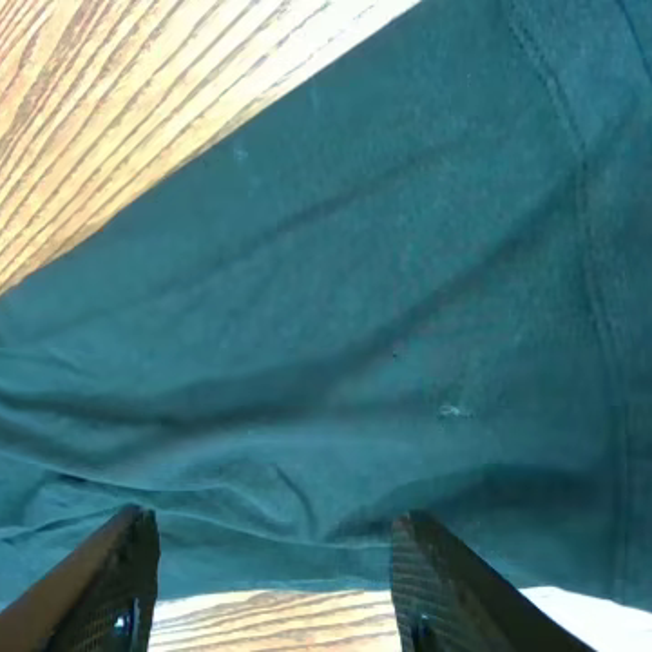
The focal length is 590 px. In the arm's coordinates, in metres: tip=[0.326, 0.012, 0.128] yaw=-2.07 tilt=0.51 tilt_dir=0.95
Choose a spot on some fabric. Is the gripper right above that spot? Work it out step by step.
Fabric: at (468, 306)
Spot straight below the gripper: (466, 299)
Offset right in the picture ≈ 0.001 m
Offset up in the picture ≈ -0.003 m
Picture right, in the arm's axes = (cos(yaw), sin(yaw)) = (cos(-2.07), sin(-2.07)) = (-0.479, -0.878)
Picture up, in the arm's axes = (-sin(yaw), cos(yaw)) = (0.878, -0.479)
Move = offset right × picture right + offset up × picture up = 0.001 × (-0.479, -0.878) + (-0.003) × (0.878, -0.479) = (-0.003, 0.001) m
Goal = tip + move = (0.326, 0.012) + (-0.003, 0.001) = (0.323, 0.013) m
Length of the move = √((-0.003)² + 0.001²) = 0.003 m
Lined up (within 0.02 m)? 0.003 < 0.02, so yes
